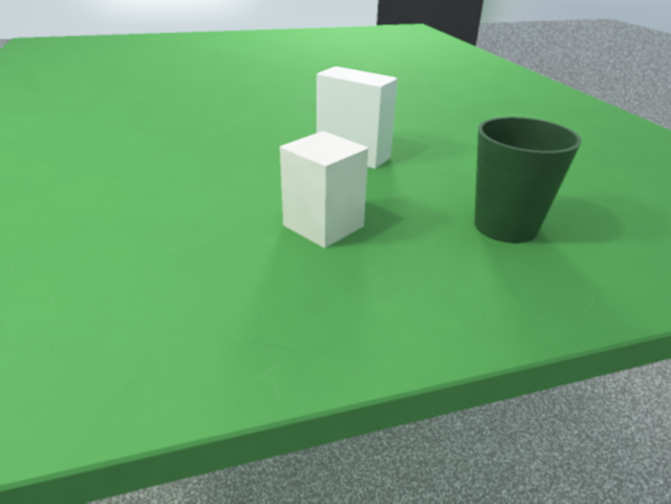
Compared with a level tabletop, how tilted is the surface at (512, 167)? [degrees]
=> 82
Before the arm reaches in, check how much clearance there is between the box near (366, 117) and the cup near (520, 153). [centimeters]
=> 12.2
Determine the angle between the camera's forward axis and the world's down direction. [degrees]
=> 56
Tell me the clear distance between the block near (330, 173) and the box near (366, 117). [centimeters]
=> 10.3
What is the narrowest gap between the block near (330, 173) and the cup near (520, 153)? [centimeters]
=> 9.0
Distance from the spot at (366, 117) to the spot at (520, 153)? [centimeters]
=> 19.6
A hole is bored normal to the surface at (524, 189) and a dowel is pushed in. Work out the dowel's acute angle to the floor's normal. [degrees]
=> 82
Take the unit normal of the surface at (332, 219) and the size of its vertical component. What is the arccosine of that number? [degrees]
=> 90
